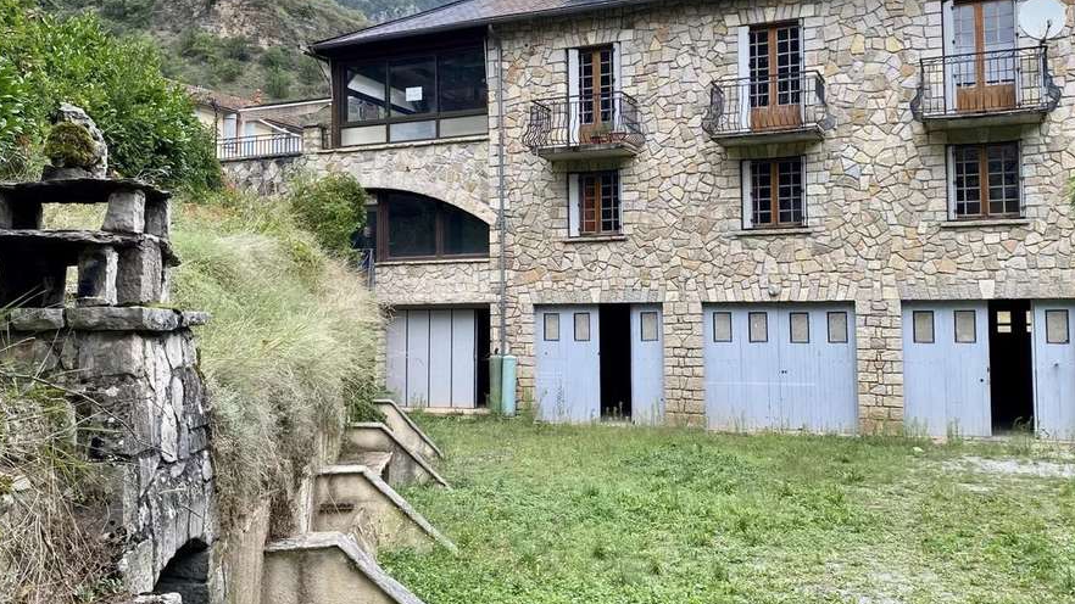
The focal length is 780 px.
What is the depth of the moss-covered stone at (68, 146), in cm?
311.1
